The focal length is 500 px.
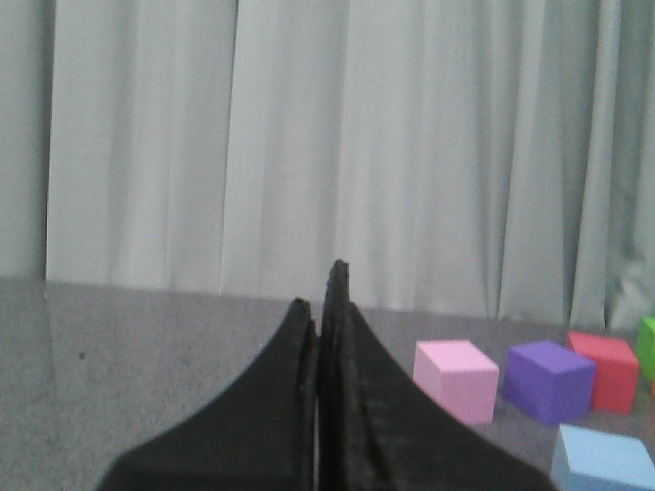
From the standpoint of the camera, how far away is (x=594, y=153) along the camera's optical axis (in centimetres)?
72.5

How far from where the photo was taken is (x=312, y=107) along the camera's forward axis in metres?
0.767

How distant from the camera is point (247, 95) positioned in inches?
30.32

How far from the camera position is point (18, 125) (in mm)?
805

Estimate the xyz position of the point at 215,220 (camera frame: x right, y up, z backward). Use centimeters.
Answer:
(-18.0, 0.4, -80.0)

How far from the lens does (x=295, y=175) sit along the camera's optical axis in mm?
781

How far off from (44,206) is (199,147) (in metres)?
0.279

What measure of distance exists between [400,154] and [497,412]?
391 millimetres

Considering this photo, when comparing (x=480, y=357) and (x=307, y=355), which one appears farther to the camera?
(x=480, y=357)

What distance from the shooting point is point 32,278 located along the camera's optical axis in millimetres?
839

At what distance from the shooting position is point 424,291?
0.792 m

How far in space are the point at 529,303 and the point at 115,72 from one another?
73.5 cm

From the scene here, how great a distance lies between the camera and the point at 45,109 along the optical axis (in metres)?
0.803

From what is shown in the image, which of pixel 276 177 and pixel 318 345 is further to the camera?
pixel 276 177

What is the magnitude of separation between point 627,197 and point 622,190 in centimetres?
1.3

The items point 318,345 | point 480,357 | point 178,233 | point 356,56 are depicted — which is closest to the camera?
point 318,345

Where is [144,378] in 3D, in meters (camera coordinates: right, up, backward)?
(-0.198, -0.168, -0.544)

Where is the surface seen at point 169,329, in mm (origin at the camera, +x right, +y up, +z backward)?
(-211, -142, -670)

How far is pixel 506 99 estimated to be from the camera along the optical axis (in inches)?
29.20

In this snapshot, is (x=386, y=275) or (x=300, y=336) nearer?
(x=300, y=336)

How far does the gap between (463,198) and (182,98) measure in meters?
0.452

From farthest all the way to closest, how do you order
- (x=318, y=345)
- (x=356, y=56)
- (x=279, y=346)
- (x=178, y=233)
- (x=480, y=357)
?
(x=178, y=233)
(x=356, y=56)
(x=480, y=357)
(x=318, y=345)
(x=279, y=346)

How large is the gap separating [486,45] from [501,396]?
48.9 cm
